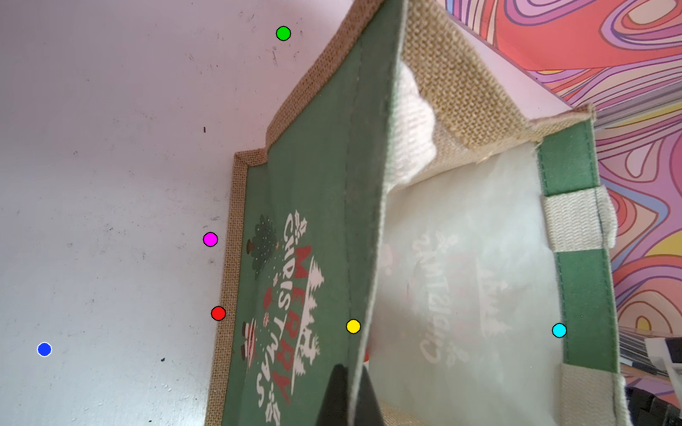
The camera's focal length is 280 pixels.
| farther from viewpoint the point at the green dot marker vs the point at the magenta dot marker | The point at the green dot marker. |
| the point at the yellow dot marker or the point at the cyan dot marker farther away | The point at the cyan dot marker. |
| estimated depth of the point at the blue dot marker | 21 centimetres. |
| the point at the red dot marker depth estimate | 26 centimetres. |
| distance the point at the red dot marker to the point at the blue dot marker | 12 centimetres. |
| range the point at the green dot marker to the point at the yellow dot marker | 35 centimetres. |
